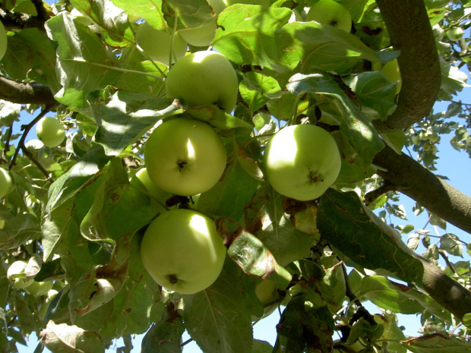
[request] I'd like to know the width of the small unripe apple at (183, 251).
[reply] About 6.8 cm
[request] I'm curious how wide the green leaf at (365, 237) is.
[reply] About 4.1 cm
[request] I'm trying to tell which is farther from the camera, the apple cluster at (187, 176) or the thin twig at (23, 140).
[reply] The thin twig
